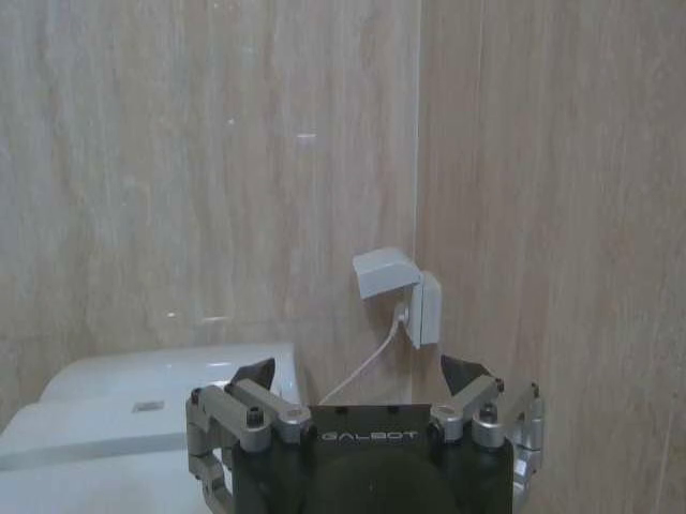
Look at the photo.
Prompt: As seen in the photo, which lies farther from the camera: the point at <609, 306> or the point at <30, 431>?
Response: The point at <30, 431>.

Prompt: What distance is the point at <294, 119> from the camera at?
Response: 70.3cm.

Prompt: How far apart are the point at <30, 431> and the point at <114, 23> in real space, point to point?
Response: 53.4cm.

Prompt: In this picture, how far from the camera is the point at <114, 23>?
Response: 64.2cm.

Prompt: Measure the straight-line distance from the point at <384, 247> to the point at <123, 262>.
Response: 53.9cm.

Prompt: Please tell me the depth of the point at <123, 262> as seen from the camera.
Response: 70.2cm.

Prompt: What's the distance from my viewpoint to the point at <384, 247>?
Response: 77.0cm.

